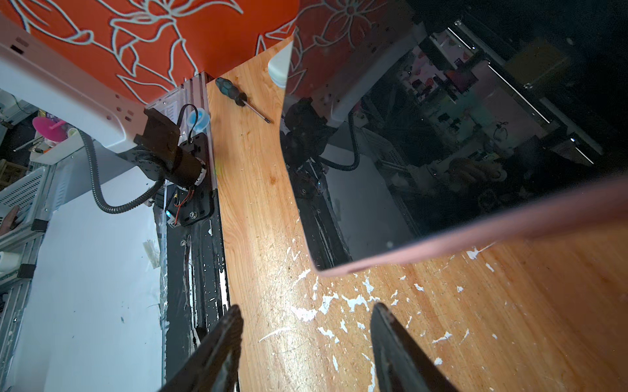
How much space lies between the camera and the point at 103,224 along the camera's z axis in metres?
0.512

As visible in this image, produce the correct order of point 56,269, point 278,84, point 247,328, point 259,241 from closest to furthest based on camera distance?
point 247,328, point 259,241, point 278,84, point 56,269

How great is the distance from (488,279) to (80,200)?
2.867ft

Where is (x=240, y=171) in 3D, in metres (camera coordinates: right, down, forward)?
(-0.134, -0.038, 0.444)

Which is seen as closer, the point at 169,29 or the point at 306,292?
the point at 306,292

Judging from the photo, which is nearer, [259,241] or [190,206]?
[259,241]

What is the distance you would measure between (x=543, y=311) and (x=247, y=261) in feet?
1.242

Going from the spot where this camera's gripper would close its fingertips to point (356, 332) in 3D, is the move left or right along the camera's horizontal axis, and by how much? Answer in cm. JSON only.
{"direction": "right", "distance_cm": 6.2}

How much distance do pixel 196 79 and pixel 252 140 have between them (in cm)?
31.3

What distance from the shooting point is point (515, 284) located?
9.90 inches

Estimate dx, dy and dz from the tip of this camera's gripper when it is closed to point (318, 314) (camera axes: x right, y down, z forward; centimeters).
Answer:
(1.5, 10.8, 20.9)

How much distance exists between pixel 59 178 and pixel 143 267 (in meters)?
0.504

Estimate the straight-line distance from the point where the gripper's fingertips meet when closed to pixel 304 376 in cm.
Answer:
25.4

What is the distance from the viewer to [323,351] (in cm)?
28.6

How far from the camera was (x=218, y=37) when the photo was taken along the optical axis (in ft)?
1.841

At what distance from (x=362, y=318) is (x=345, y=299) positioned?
30 millimetres

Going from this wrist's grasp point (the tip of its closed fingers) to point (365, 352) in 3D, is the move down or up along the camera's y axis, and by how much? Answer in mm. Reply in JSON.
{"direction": "down", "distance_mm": 136}

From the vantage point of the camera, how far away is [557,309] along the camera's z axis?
23.4 cm

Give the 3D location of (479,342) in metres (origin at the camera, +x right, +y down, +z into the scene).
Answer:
(0.191, 0.156, 0.243)

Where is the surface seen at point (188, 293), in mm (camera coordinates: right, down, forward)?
(-205, 164, 377)

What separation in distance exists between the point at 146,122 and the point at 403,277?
0.423 meters

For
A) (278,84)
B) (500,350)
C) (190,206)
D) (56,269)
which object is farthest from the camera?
(56,269)

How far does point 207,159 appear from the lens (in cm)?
48.2

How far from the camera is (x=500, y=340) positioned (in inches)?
9.41

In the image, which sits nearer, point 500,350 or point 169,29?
point 500,350

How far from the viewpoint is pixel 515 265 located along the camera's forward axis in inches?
10.15

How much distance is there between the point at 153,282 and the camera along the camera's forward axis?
409 millimetres
